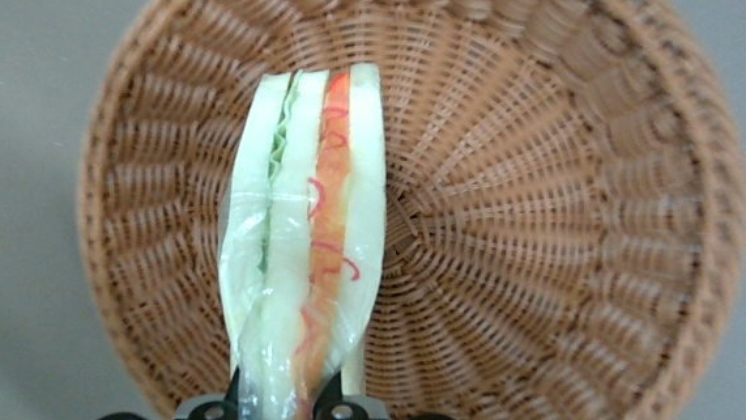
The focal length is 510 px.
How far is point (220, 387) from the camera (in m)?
0.28
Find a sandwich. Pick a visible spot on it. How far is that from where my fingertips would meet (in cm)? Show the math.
Where the fingertips would meet: at (293, 372), depth ≈ 16.3 cm
Sandwich: at (305, 242), depth ≈ 14.9 cm
Forward = object depth - fingertip depth = 14.9 - 16.3 = -1.4 cm
Right of the fingertips ≈ 0.4 cm
Down from the fingertips ≈ -4.3 cm
Total distance = √(forward² + right² + down²) = √((-1.4)² + 0.4² + (-4.3)²) = 4.5 cm
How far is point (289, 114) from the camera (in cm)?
17.6
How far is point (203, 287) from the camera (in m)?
0.29
